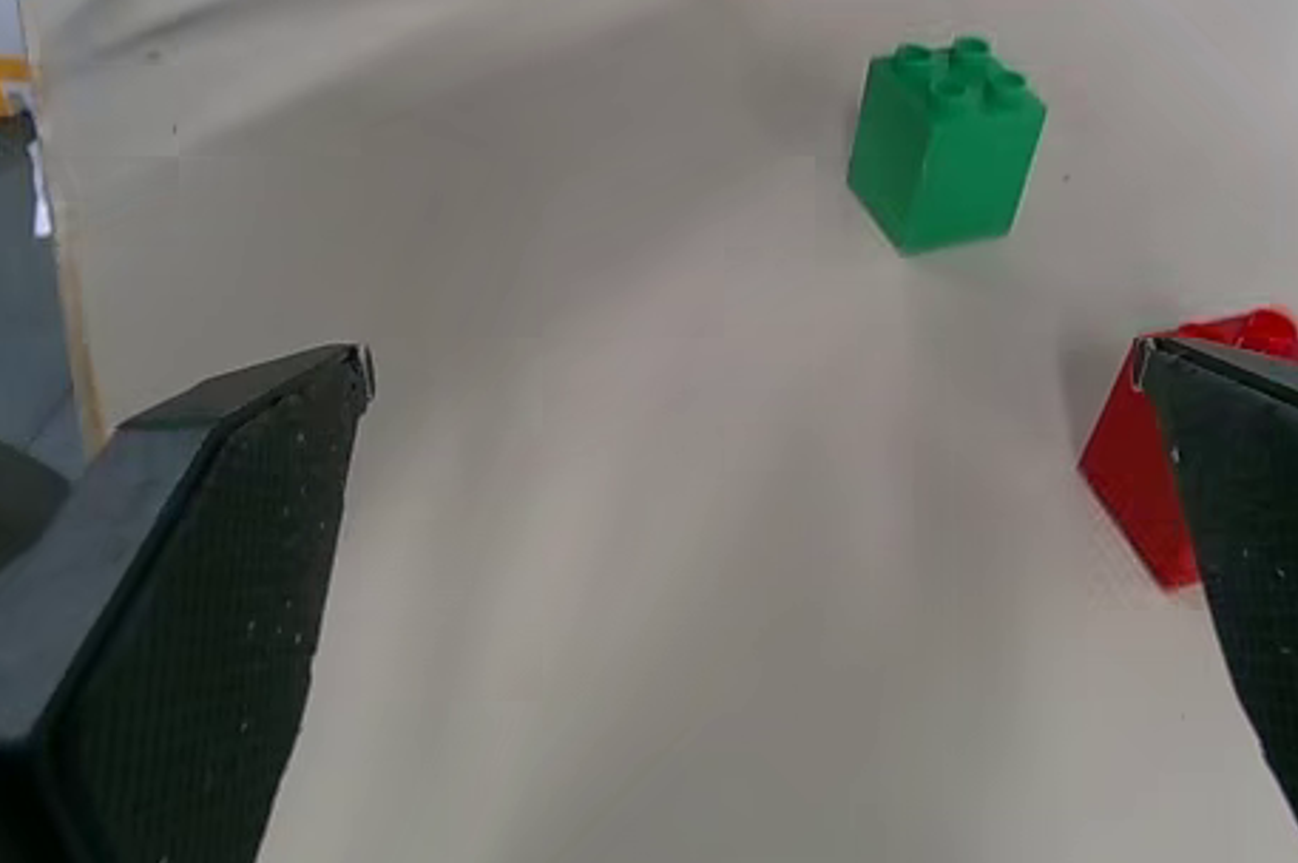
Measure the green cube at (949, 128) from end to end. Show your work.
Real size ≈ 5.2 cm
Endpoints: (925, 248), (968, 36)
Size in pixels = sqrt((968 - 925)^2 + (248 - 36)^2) = 216 px
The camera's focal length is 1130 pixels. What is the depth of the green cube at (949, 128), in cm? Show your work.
Depth = focal length * real size / size in pixels = 1130 * 5.2 / 216 = 27.2 cm
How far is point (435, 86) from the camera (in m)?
0.314
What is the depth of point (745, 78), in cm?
32.6
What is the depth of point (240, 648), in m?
0.073
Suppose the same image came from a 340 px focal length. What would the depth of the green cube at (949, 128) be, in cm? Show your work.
Depth = focal length * real size / size in pixels = 340 * 5.2 / 216 = 8.2 cm
